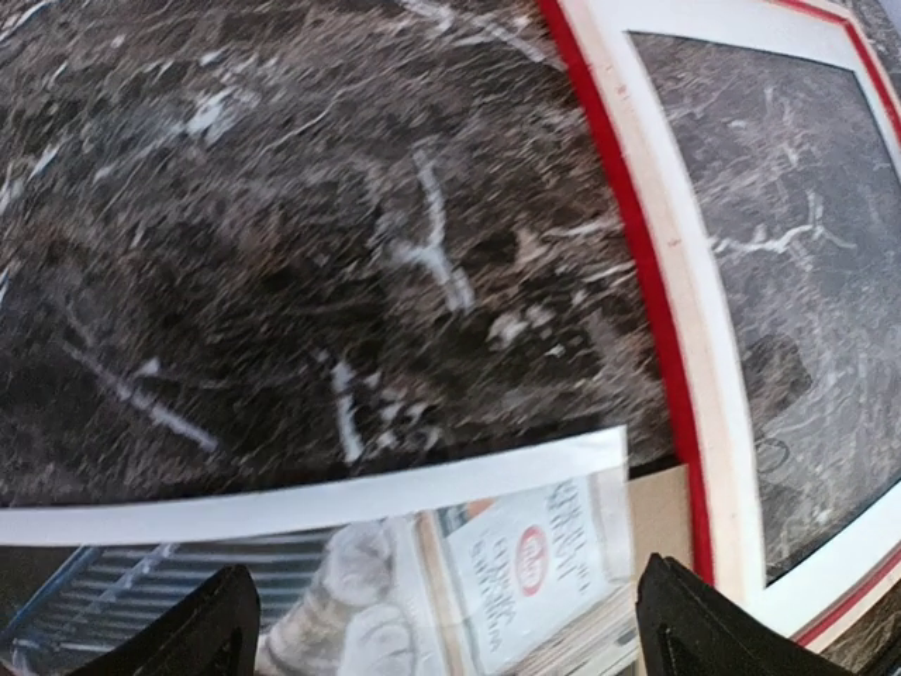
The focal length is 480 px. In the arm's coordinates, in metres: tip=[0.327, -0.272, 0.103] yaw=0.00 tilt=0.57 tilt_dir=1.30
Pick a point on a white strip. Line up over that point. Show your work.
White strip: pixel (396, 493)
Where the gripper would land: (411, 514)
Offset right in the image ≈ -0.005 m
Offset up in the image ≈ 0.009 m
Image right, in the arm's axes = (cos(yaw), sin(yaw)) = (cos(0.00), sin(0.00)) = (1.000, 0.000)
Image up, in the arm's axes = (-sin(yaw), cos(yaw)) = (0.000, 1.000)
Move = offset right × image right + offset up × image up = -0.005 × (1.000, 0.000) + 0.009 × (0.000, 1.000) = (-0.005, 0.009) m
New position = tip + move = (0.327, -0.272) + (-0.005, 0.009) = (0.322, -0.263) m
Length of the move = √((-0.005)² + 0.009²) = 0.010 m
Already lined up (within 0.02 m)? 0.010 < 0.02, so yes
